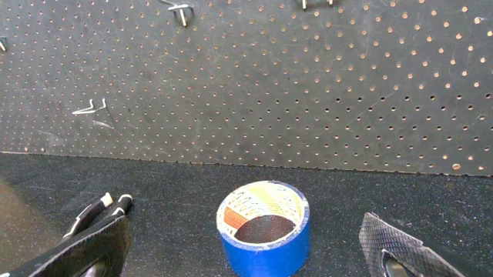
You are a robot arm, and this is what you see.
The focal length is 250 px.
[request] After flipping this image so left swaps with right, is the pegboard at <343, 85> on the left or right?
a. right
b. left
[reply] b
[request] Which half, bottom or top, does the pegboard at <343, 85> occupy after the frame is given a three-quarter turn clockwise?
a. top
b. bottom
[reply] a
